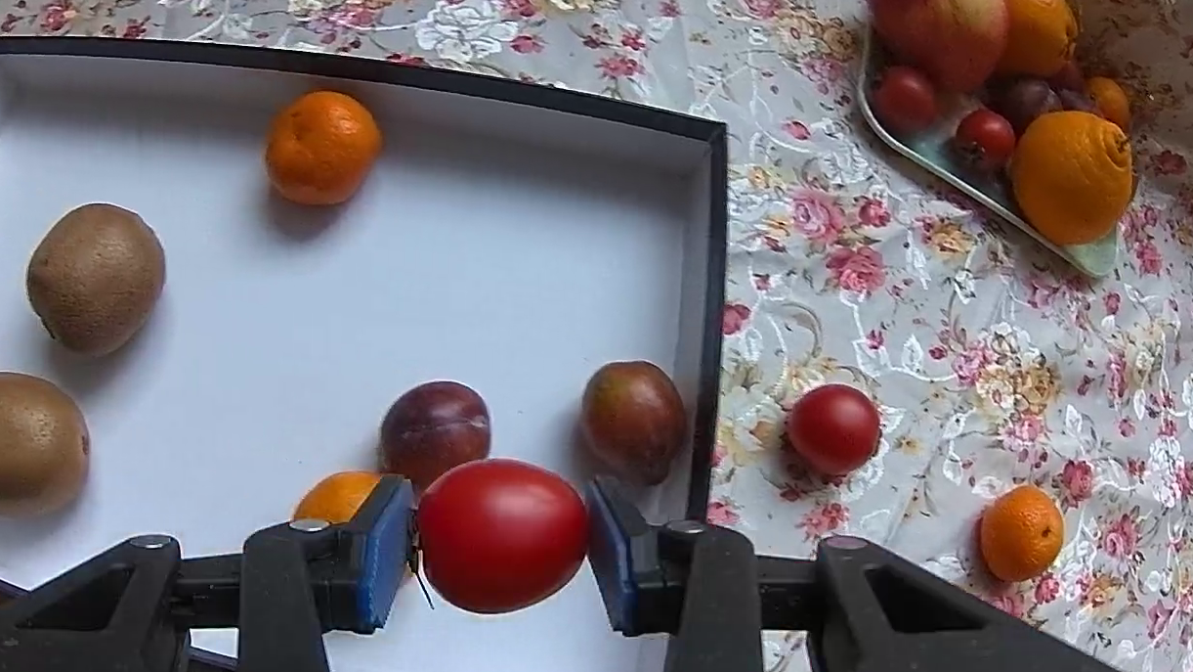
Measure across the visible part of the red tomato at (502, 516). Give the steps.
Actual span ≈ 2.9 cm
Edges: (502, 459), (502, 611)
Span in the image = 611 − 459 = 152 px
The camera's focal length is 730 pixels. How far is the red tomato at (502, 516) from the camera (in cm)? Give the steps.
Depth = focal length × actual span ÷ span in the image = 730 × 2.9 ÷ 152 = 13.9 cm
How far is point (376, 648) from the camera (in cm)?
22.8
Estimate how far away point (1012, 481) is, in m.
0.263
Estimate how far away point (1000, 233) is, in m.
0.302
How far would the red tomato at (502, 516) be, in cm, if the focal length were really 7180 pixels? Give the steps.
Depth = focal length × actual span ÷ span in the image = 7180 × 2.9 ÷ 152 = 137.0 cm
